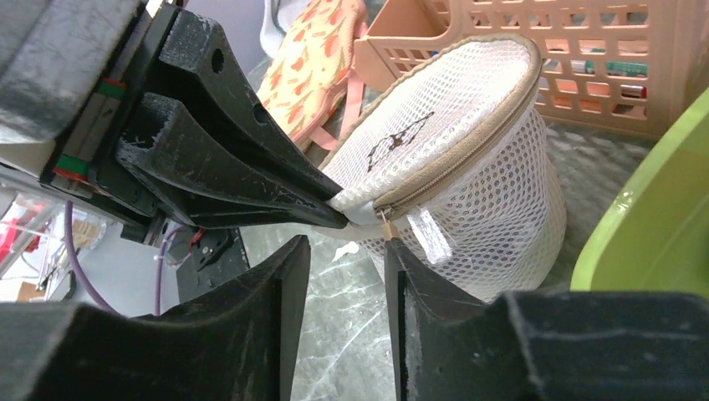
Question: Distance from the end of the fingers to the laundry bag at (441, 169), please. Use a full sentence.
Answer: The laundry bag at (441, 169) is located 0.051m from the end effector's fingertips.

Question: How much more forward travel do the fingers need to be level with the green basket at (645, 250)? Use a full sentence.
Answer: Moving straight along its axis, the tool tip reaches the level of the green basket after 0.022m.

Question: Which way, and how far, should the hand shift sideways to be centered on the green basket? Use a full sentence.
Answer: The side offset from the fingertips to the green basket works out to 0.158m to the right.

